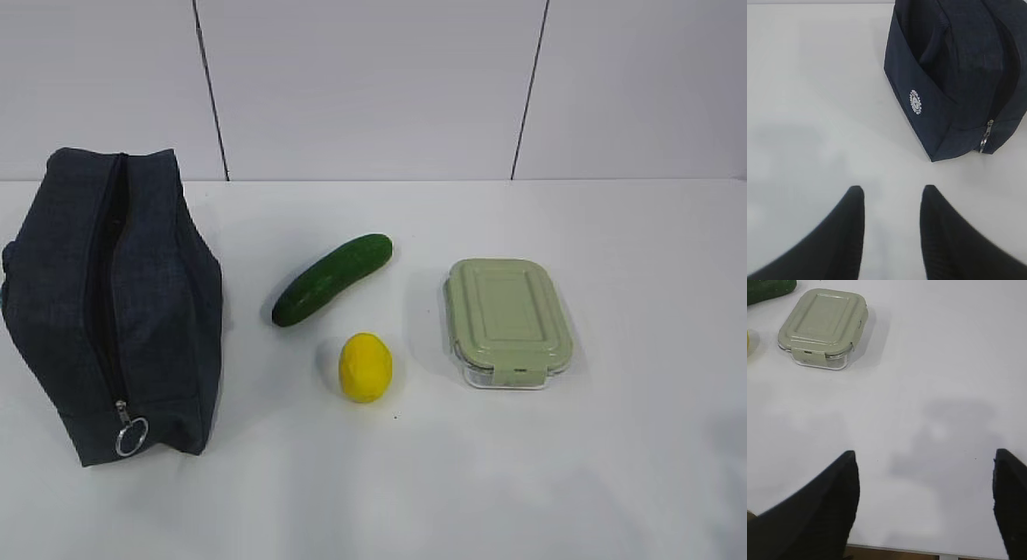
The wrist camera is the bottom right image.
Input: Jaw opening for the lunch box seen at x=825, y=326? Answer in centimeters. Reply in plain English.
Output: The lunch box seen at x=825, y=326 is roughly 10.6 cm across.
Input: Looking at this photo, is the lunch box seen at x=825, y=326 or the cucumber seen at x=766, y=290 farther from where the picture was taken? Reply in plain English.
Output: Out of the lunch box seen at x=825, y=326 and the cucumber seen at x=766, y=290, the one further from the camera is the cucumber.
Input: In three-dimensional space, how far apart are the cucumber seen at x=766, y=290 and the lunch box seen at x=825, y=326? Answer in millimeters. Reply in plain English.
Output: Straight-line distance, the cucumber seen at x=766, y=290 to the lunch box seen at x=825, y=326: 192 mm.
